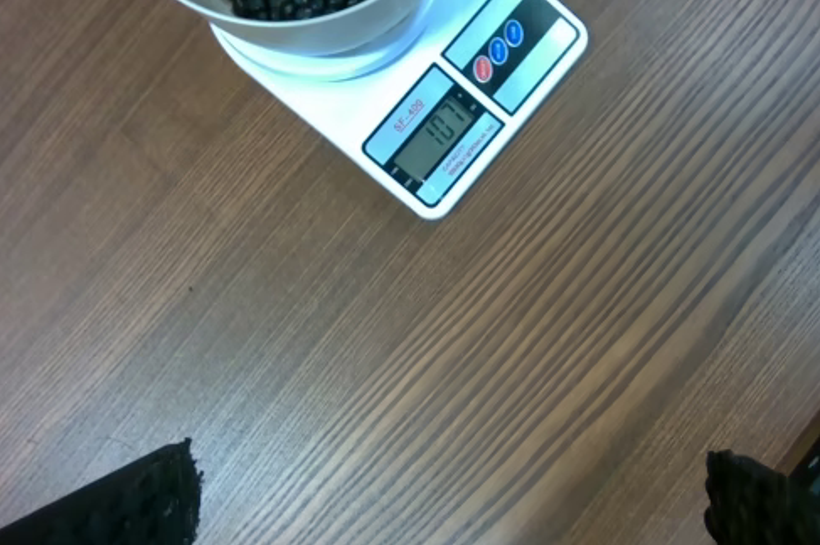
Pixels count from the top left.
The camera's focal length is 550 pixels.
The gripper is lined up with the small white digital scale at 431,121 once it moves 20 millimeters left and 17 millimeters up.
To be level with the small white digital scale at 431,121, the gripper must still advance 256 millimeters.
